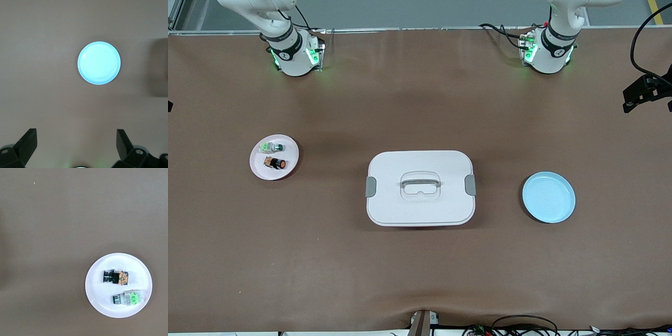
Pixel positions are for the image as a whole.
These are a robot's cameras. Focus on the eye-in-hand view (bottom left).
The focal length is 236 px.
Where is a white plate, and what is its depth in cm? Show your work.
Pixel: (101, 298)
Edge pixels: (85, 285), (152, 285)
Span in the image = 152 - 85 = 67 px
Physical span ≈ 18.7 cm
Distance from the camera = focal length * physical span / span in the image = 236 * 18.7 / 67 = 65.9 cm
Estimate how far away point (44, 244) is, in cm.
65.0
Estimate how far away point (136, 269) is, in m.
0.649
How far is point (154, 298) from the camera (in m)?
0.668
